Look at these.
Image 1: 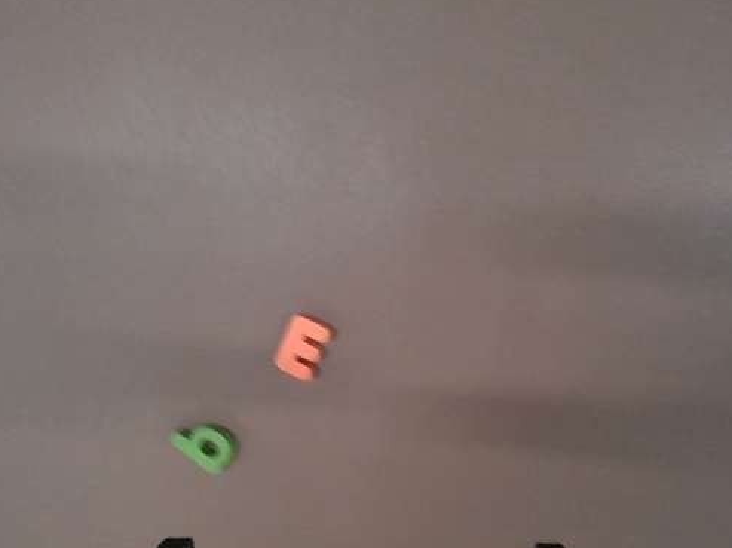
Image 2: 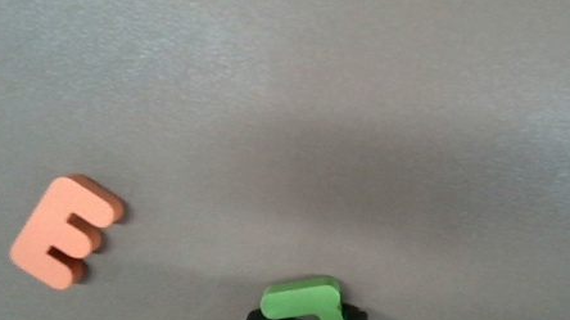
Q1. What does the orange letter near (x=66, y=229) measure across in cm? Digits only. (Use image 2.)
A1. 2.1

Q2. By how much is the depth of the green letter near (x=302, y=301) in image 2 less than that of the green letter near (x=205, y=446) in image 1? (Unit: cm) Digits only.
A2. 17.5

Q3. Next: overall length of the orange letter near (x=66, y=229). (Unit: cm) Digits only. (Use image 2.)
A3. 3.3

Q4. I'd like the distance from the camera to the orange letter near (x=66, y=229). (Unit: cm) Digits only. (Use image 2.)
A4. 14.5

